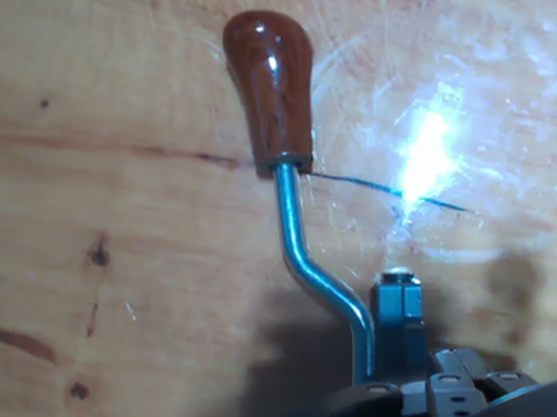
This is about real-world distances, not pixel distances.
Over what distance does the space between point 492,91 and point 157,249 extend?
0.646 ft

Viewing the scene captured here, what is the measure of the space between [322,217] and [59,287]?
0.15 m

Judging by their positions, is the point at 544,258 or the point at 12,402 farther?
the point at 12,402

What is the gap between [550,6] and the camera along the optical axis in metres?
0.35

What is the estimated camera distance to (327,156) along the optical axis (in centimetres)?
36.4

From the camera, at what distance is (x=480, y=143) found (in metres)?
0.35

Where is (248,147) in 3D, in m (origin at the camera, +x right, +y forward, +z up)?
(-0.016, 0.369, 0.032)

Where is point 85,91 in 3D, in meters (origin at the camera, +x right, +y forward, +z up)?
(-0.103, 0.381, 0.063)

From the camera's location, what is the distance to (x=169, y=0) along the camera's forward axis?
0.38 meters

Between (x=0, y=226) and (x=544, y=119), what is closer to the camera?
(x=544, y=119)

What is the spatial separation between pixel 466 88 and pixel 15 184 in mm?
247

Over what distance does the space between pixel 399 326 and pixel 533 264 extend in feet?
0.27

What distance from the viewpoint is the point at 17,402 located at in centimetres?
38.3

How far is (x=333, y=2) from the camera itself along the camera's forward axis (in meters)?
0.36

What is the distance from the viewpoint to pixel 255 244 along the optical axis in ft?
1.21

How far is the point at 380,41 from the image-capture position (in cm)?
36.2

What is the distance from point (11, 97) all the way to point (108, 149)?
60 mm

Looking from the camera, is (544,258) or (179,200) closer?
(544,258)

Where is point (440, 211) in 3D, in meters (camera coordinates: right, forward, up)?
(0.086, 0.356, -0.002)

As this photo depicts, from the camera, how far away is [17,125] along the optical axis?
1.264 ft
